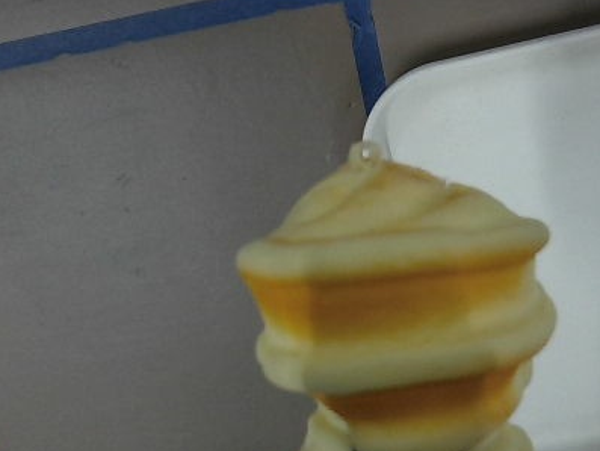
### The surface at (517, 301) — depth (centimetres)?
Maybe 13.1cm.

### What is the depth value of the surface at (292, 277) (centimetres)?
Close to 12.8cm.

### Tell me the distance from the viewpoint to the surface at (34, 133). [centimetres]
29.5cm from the camera.

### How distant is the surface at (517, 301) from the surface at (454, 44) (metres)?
Roughly 0.157m.

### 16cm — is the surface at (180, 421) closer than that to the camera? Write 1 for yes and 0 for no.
0

